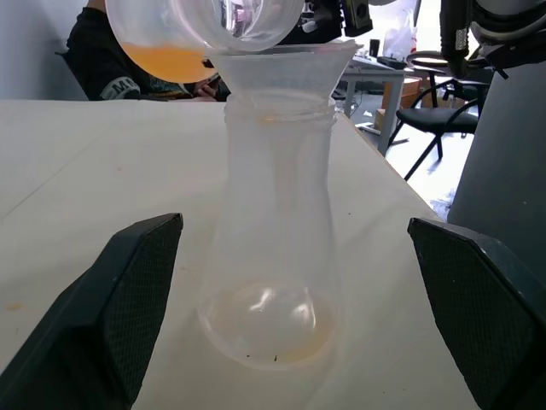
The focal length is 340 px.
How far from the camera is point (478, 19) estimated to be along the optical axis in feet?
0.93

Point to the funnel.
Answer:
[281,73]

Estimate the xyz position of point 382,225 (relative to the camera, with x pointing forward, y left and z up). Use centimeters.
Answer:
(30.8, -10.0, -1.7)

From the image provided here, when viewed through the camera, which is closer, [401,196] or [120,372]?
[120,372]

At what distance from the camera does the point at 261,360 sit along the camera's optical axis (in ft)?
0.57

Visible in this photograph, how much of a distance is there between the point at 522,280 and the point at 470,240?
0.043 ft

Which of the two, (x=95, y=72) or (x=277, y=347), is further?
(x=95, y=72)

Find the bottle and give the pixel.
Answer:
[273,247]

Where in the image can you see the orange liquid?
(167, 60)

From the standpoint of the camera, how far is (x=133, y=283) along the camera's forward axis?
2.60 inches

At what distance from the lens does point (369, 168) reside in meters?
0.42

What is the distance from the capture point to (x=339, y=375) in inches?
6.66

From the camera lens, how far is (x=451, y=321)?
3.09 inches

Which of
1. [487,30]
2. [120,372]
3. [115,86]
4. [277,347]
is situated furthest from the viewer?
[115,86]

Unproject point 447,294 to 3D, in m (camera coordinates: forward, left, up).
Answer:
(0.080, -0.042, -0.021)

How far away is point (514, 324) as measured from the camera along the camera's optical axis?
6.0 centimetres

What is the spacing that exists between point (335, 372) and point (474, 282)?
0.12 metres

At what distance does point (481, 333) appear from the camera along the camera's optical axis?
69 mm

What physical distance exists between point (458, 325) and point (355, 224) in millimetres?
231

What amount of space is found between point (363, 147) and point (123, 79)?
0.70 meters
